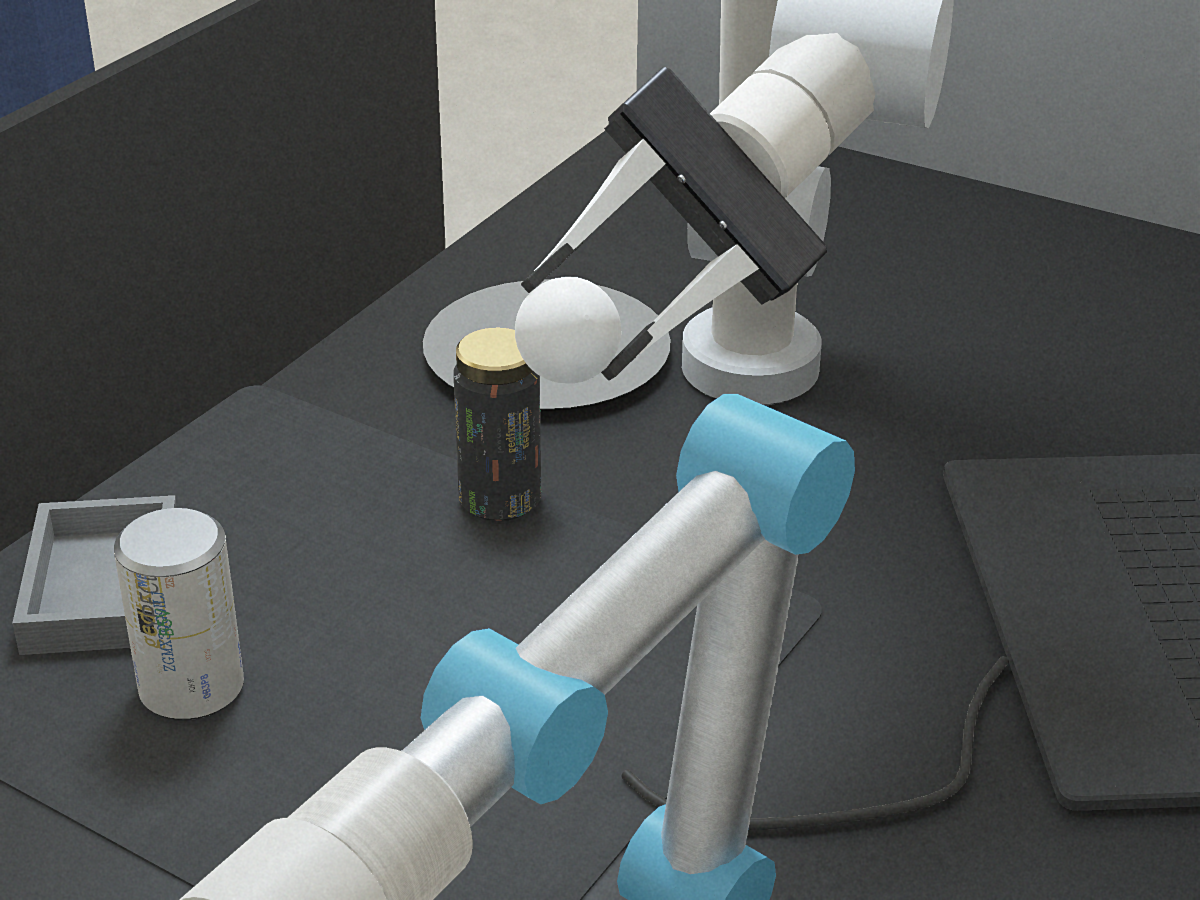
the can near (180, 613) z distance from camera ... 113 cm
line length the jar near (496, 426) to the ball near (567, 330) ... 33 cm
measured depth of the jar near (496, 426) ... 130 cm
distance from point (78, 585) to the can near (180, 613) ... 19 cm
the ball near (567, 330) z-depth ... 98 cm
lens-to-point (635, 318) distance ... 157 cm
